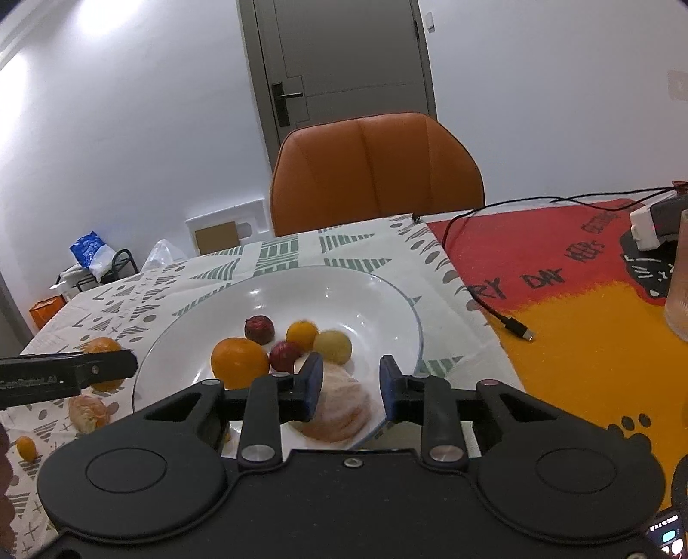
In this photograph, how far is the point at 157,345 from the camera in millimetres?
226

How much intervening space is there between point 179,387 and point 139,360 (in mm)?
85

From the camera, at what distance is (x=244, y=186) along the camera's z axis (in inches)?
62.34

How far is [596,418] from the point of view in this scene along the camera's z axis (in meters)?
0.15

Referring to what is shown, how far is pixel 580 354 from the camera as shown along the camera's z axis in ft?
0.65

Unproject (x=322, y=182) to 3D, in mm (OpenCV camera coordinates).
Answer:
(-67, -221, 677)

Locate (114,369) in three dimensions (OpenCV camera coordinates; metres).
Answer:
(-0.136, 0.048, 0.141)

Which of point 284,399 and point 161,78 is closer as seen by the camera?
point 284,399

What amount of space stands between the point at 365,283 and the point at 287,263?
157 millimetres

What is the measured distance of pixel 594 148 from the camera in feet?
1.90

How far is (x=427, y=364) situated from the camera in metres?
0.21

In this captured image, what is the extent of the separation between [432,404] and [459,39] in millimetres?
1439

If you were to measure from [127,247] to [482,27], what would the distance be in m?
2.15

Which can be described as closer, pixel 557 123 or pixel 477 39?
pixel 557 123

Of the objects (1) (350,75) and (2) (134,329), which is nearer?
(2) (134,329)

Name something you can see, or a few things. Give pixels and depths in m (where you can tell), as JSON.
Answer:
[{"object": "small orange fruit", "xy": [26, 447]}, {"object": "cable", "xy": [508, 321]}, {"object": "yellow fruit", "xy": [333, 346], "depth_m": 0.219}, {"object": "small red fruit", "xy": [283, 355], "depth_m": 0.213}, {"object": "dark red fruit", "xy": [260, 328], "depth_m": 0.256}]

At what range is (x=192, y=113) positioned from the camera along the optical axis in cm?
135.5

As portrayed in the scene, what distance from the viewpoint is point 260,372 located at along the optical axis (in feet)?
0.66
